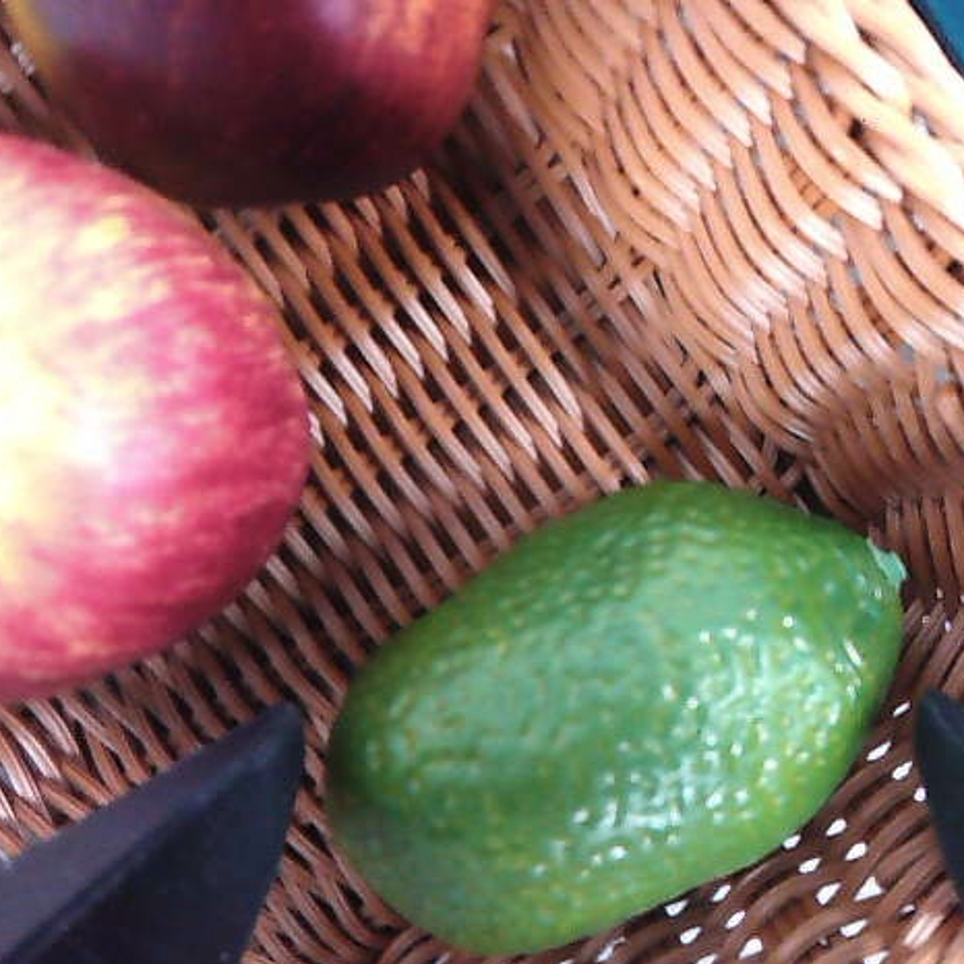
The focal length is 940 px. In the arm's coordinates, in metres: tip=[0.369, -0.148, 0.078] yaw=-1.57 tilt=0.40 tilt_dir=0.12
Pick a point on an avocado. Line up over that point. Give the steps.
Avocado: at (619, 706)
Going straight down, the gripper lands at: (620, 723)
Error right in the picture ≈ 0.000 m
Error up in the picture ≈ 0.004 m
Picture right, in the arm's axes = (cos(yaw), sin(yaw)) = (cos(-1.57), sin(-1.57)) = (0.001, -1.000)
Picture up, in the arm's axes = (-sin(yaw), cos(yaw)) = (1.000, 0.001)
Move = error right × picture right + error up × picture up = 0.000 × (0.001, -1.000) + 0.004 × (1.000, 0.001) = (0.004, 0.000) m
Target = tip + move = (0.369, -0.148) + (0.004, 0.000) = (0.373, -0.148) m
Length of the move = √(0.004² + 0.000²) = 0.004 m
Lined up before the move (within 0.02 m)? 0.004 < 0.02, so yes
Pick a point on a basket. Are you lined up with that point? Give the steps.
Basket: at (764, 272)
Going straight down, the gripper lands at: (620, 723)
Error right in the picture ≈ 0.021 m
Error up in the picture ≈ 0.063 m
Picture right, in the arm's axes = (cos(yaw), sin(yaw)) = (cos(-1.57), sin(-1.57)) = (0.001, -1.000)
Picture up, in the arm's axes = (-sin(yaw), cos(yaw)) = (1.000, 0.001)
Move = error right × picture right + error up × picture up = 0.021 × (0.001, -1.000) + 0.063 × (1.000, 0.001) = (0.063, -0.021) m
Target = tip + move = (0.369, -0.148) + (0.063, -0.021) = (0.432, -0.169) m
Length of the move = √(0.063² + (-0.021)²) = 0.066 m
Lined up (within 0.02 m)? 0.066 ≥ 0.02, so no
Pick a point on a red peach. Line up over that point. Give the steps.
Red peach: at (104, 414)
Going straight down, the gripper lands at: (620, 723)
Error right in the picture ≈ -0.058 m
Error up in the picture ≈ 0.039 m
Picture right, in the arm's axes = (cos(yaw), sin(yaw)) = (cos(-1.57), sin(-1.57)) = (0.001, -1.000)
Picture up, in the arm's axes = (-sin(yaw), cos(yaw)) = (1.000, 0.001)
Move = error right × picture right + error up × picture up = -0.058 × (0.001, -1.000) + 0.039 × (1.000, 0.001) = (0.039, 0.058) m
Target = tip + move = (0.369, -0.148) + (0.039, 0.058) = (0.408, -0.090) m
Length of the move = √(0.039² + 0.058²) = 0.070 m
Lined up before the move (within 0.02 m)? 0.070 ≥ 0.02, so no
